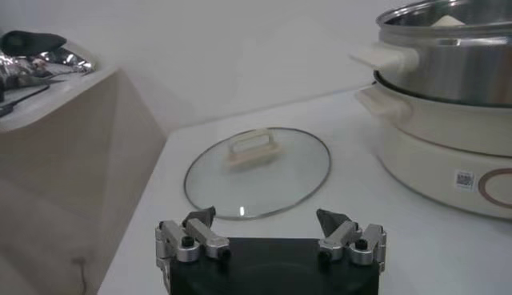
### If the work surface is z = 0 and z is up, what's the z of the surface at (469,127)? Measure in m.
0.123 m

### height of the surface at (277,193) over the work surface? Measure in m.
0.000 m

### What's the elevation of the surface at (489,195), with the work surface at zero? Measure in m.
0.043 m

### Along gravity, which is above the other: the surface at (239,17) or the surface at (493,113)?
The surface at (239,17)

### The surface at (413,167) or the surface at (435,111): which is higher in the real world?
The surface at (435,111)

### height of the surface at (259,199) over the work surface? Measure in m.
0.000 m

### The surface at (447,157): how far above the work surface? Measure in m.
0.079 m

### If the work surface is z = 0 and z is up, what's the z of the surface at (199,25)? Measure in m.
0.241 m

